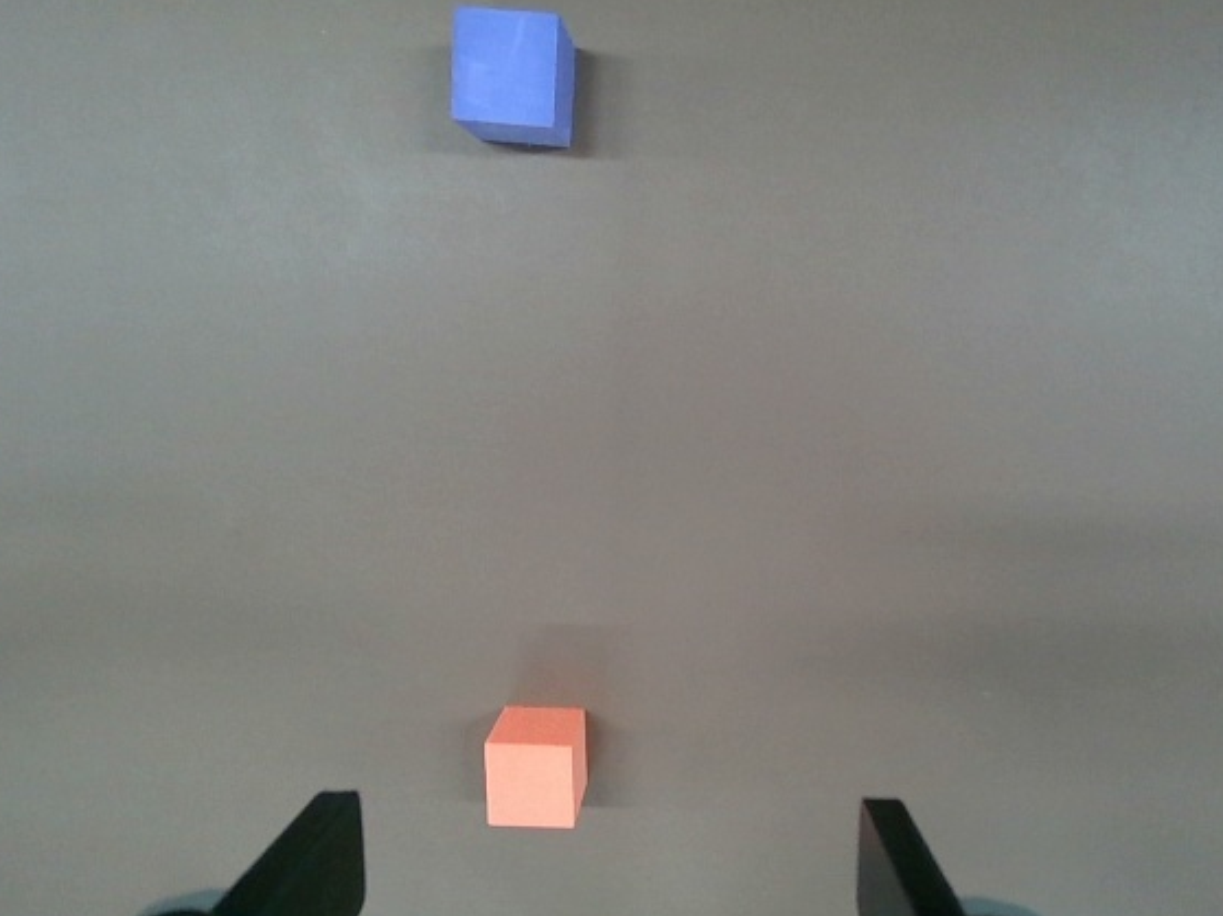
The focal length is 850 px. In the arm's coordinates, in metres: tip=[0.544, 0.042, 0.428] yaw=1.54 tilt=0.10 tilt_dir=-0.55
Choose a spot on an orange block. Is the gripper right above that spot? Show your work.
Orange block: pixel (533, 752)
Where the gripper would land: (681, 468)
Offset right in the image ≈ -0.101 m
Offset up in the image ≈ -0.187 m
Image right, in the arm's axes = (cos(yaw), sin(yaw)) = (cos(1.54), sin(1.54)) = (0.031, 1.000)
Image up, in the arm's axes = (-sin(yaw), cos(yaw)) = (-1.000, 0.031)
Move = offset right × image right + offset up × image up = -0.101 × (0.031, 1.000) + (-0.187) × (-1.000, 0.031) = (0.184, -0.107) m
New position = tip + move = (0.544, 0.042) + (0.184, -0.107) = (0.728, -0.065) m
Distance to move = √(0.184² + (-0.107)²) = 0.213 m
Lined up (within 0.02 m)? 0.213 ≥ 0.02, so no
